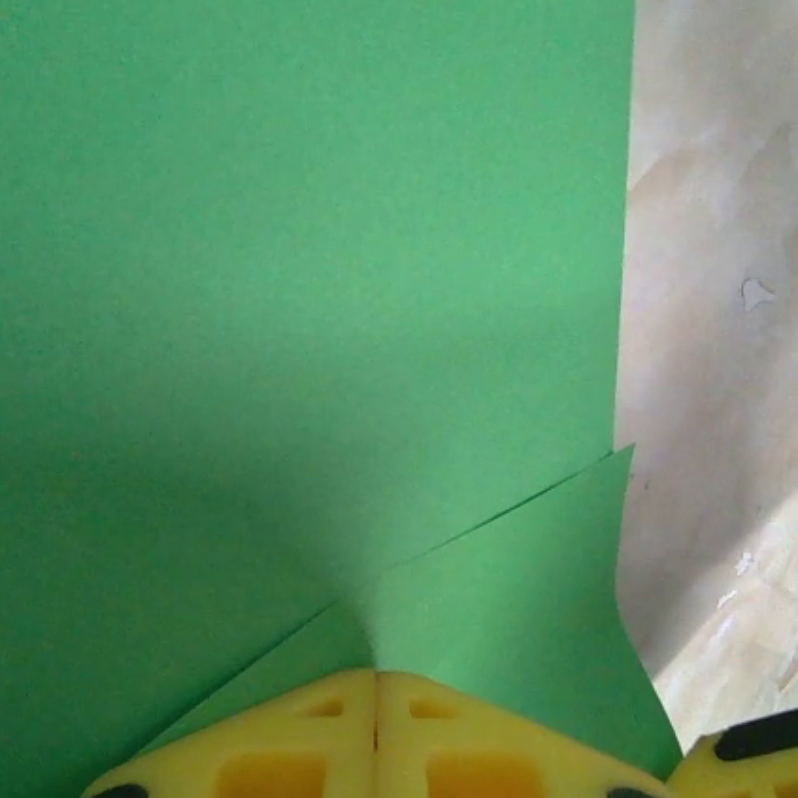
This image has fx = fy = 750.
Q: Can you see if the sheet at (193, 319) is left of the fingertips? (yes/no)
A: yes
